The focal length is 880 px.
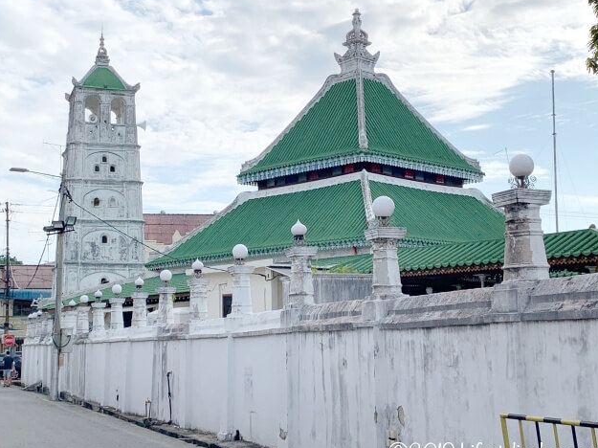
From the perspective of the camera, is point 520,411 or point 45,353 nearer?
point 520,411

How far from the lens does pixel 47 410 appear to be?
28.7 m

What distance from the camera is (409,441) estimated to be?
12.4 meters

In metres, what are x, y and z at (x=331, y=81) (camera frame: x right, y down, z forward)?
(1.48, -6.46, 40.18)

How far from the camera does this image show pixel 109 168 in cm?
7566

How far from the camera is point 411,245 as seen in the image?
29.4 metres

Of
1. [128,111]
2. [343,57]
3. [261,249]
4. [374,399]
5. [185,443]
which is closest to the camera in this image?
[374,399]

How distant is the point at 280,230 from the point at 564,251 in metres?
17.5

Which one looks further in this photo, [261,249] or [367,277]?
[261,249]

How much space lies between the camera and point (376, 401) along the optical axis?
13094 mm

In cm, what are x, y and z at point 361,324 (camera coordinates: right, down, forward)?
(96, 155, 1370)

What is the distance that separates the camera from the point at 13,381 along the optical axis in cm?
5430

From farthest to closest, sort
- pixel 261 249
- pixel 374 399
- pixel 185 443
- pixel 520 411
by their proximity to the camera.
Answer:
pixel 261 249
pixel 185 443
pixel 374 399
pixel 520 411

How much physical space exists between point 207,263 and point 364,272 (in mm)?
12724

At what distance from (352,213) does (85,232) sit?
155ft

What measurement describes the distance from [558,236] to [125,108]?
62.6 metres

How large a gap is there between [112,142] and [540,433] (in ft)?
226

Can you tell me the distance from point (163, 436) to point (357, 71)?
73.6ft

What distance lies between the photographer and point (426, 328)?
12115 millimetres

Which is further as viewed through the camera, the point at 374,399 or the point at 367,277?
the point at 367,277

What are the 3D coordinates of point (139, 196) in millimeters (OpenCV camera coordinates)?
(-13884, -2370, 76502)

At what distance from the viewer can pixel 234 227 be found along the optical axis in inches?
1444

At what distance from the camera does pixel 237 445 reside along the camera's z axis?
17935 millimetres
